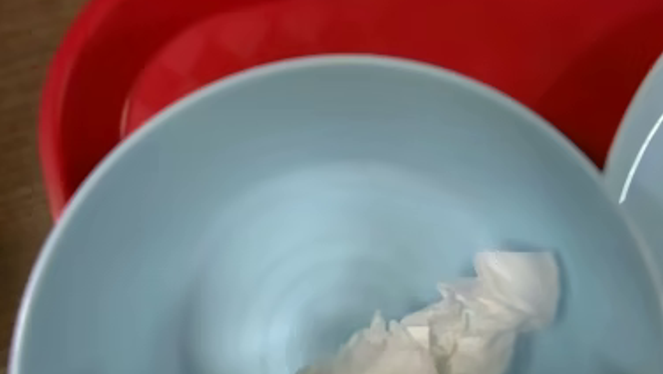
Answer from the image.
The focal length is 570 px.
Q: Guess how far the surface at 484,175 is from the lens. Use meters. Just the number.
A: 0.127
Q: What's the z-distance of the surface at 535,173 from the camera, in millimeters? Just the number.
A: 116
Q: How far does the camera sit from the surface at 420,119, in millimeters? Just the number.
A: 125
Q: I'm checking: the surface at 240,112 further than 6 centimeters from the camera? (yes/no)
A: yes
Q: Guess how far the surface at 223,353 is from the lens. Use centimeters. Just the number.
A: 14.9
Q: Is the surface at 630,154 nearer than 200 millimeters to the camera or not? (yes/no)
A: yes
